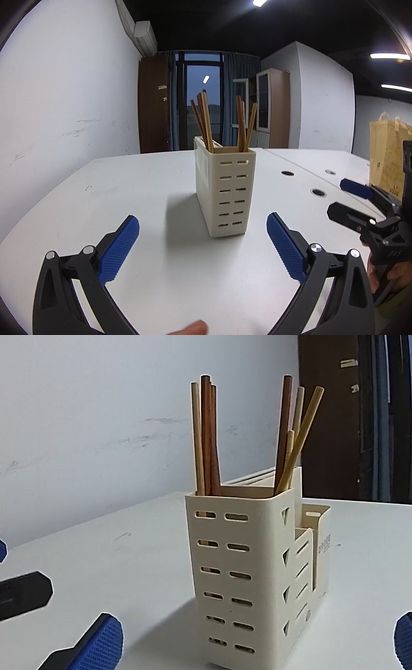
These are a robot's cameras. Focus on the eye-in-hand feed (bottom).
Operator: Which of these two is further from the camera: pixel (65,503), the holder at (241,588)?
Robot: pixel (65,503)
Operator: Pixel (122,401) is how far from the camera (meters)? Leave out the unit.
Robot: 1.055
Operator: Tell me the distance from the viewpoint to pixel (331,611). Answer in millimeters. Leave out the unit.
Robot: 365
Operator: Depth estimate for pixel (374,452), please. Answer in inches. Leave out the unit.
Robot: 106.3
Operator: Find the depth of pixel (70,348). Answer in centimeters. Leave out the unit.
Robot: 87.0
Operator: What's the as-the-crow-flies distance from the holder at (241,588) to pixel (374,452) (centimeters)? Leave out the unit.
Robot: 288.5
